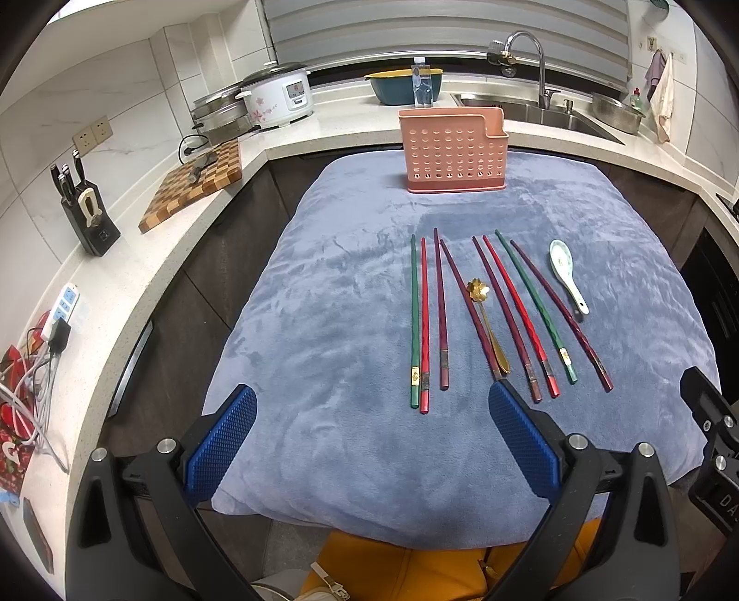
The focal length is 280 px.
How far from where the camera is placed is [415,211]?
0.44 meters

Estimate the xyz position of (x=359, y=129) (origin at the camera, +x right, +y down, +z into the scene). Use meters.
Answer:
(-0.027, -0.448, 0.651)

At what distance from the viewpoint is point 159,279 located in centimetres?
39.6

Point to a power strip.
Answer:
(51, 328)

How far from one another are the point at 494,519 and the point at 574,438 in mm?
176

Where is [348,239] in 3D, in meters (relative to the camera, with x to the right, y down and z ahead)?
(-0.032, -0.090, 0.418)

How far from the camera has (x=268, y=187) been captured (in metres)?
0.75

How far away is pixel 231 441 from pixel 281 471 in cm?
17.4

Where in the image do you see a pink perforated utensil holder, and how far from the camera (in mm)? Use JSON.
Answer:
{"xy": [455, 155], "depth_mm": 417}

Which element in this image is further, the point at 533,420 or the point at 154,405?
the point at 154,405

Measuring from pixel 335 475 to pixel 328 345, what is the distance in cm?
13.7

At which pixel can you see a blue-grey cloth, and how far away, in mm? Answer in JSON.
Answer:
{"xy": [333, 324], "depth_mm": 316}

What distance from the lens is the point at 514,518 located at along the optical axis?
0.16 meters

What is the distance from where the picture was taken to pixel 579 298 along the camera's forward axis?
0.879 ft

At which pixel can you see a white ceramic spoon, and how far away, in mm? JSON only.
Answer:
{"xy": [566, 275], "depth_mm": 300}

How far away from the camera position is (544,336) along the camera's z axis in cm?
26.4

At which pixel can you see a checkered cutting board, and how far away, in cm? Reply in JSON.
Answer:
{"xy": [196, 190], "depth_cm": 52.4}

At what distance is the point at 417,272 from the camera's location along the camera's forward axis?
1.150ft

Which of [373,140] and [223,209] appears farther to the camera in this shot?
[373,140]

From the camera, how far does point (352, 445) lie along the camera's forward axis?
0.23 m

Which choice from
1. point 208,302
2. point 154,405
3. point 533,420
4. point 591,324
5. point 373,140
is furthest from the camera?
point 373,140

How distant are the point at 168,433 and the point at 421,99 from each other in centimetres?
105.5

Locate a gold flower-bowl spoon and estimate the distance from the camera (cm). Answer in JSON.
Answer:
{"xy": [487, 319], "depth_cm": 29.1}
